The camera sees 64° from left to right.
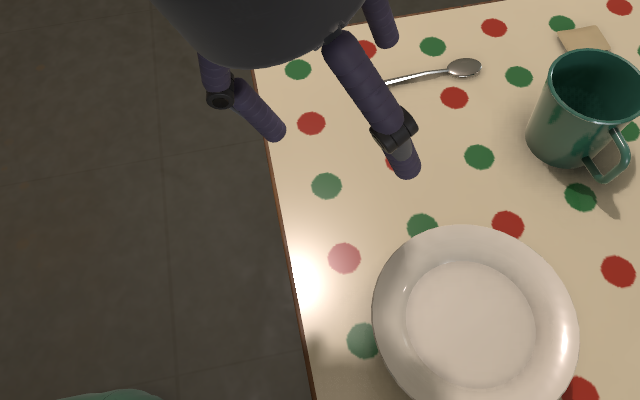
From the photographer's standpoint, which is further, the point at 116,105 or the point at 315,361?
the point at 116,105

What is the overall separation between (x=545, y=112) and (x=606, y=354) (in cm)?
21.6

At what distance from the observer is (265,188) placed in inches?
54.30

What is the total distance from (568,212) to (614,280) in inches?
2.85

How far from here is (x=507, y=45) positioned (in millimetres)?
588

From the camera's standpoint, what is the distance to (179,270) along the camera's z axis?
1274mm

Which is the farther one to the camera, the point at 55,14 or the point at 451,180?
the point at 55,14

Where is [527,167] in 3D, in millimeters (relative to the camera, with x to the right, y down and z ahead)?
(207, -32, 511)

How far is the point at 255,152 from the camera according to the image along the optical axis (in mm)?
1434

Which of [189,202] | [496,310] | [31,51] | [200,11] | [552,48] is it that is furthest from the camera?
[31,51]

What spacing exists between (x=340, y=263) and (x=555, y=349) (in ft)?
0.61

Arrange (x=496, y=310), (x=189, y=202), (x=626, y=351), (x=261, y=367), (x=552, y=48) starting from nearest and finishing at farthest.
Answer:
(x=496, y=310) → (x=626, y=351) → (x=552, y=48) → (x=261, y=367) → (x=189, y=202)

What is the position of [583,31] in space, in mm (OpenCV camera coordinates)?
(302, -193, 586)

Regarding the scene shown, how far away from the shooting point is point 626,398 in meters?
0.41

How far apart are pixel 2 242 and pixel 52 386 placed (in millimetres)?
415

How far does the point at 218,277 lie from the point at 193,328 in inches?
5.29

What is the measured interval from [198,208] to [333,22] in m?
1.23

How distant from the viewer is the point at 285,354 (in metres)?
1.17

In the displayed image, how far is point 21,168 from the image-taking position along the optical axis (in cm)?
142.4

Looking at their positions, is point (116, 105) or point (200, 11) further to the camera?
point (116, 105)

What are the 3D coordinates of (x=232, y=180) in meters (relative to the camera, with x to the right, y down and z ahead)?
(-0.238, -0.053, 1.393)

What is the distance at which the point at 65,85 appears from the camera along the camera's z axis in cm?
156.3

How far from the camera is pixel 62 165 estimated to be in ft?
4.68
